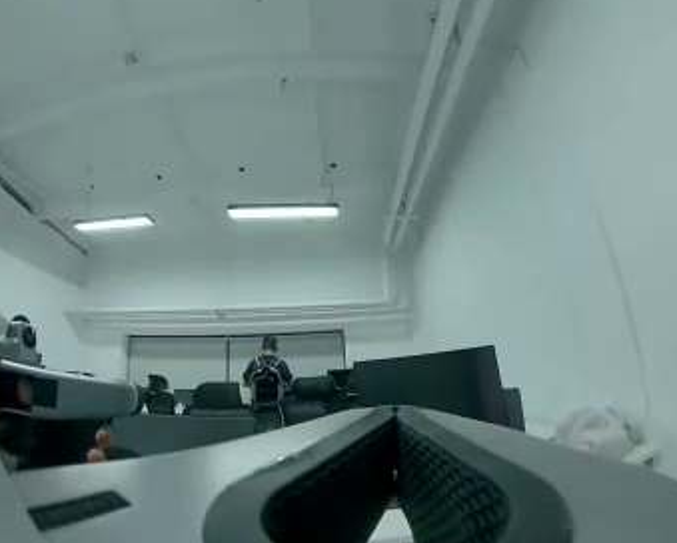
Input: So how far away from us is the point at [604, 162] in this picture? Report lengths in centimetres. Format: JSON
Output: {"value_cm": 83}
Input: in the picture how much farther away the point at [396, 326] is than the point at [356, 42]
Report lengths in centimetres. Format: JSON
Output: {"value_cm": 235}
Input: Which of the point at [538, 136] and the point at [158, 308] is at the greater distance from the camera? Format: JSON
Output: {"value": "point at [158, 308]"}
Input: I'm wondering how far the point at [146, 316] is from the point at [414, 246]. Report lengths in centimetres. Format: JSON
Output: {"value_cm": 405}
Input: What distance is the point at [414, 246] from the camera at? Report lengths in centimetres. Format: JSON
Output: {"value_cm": 418}
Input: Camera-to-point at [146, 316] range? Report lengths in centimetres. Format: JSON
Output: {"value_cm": 422}
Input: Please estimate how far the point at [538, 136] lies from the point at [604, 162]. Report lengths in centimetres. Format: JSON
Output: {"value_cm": 49}
